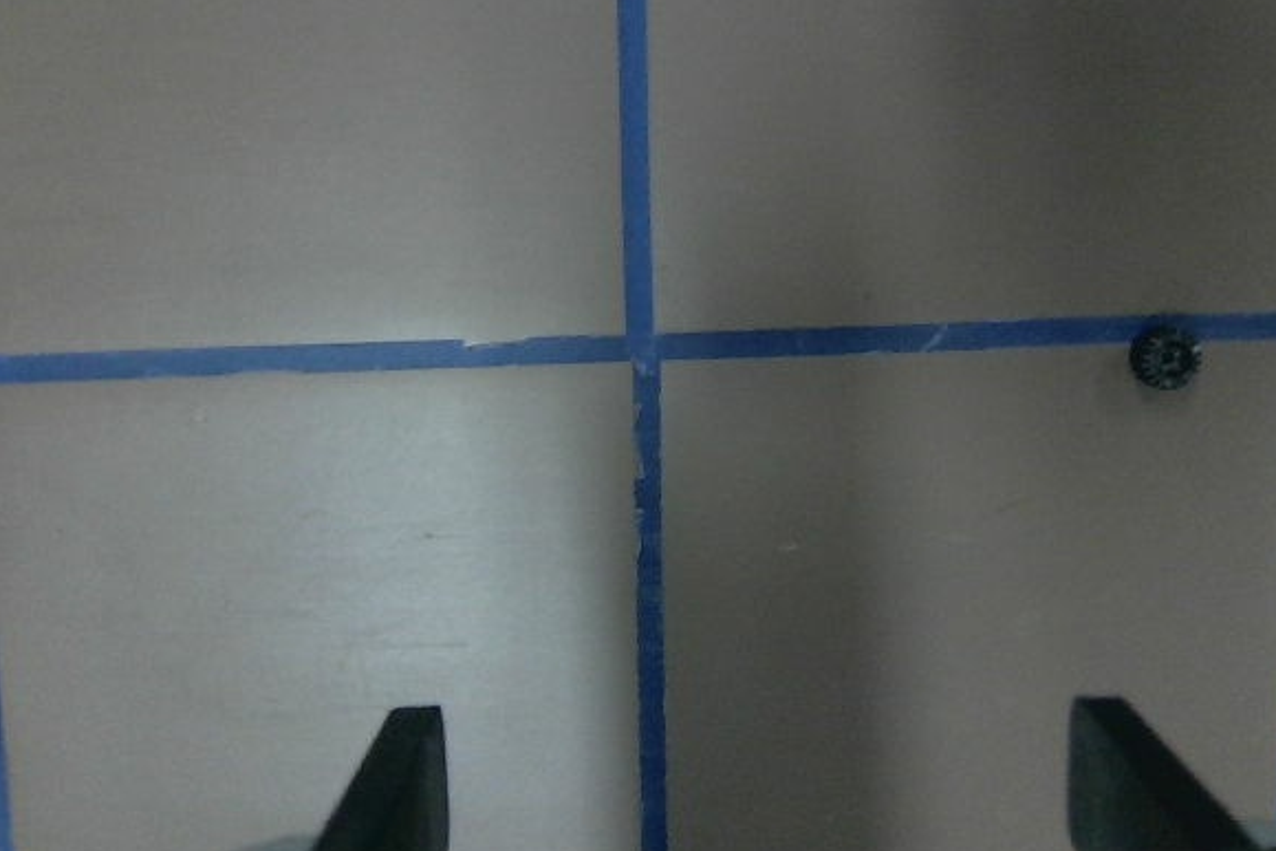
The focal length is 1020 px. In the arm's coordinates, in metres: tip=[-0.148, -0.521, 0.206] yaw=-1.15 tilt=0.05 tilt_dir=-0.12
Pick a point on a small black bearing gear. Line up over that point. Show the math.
Small black bearing gear: at (1166, 353)
Spot straight below the gripper: (695, 477)
Gap right in the image: about 0.167 m
Gap up in the image: about 0.042 m
Image right, in the arm's axes = (cos(yaw), sin(yaw)) = (cos(-1.15), sin(-1.15)) = (0.408, -0.913)
Image up, in the arm's axes = (-sin(yaw), cos(yaw)) = (0.913, 0.408)
Move = gap right * image right + gap up * image up = 0.167 * (0.408, -0.913) + 0.042 * (0.913, 0.408) = (0.106, -0.135) m
New position = tip + move = (-0.148, -0.521) + (0.106, -0.135) = (-0.042, -0.656) m
Distance to move = sqrt(0.106^2 + (-0.135)^2) = 0.172 m
Already lined up (within 0.02 m)? 0.172 >= 0.02, so no
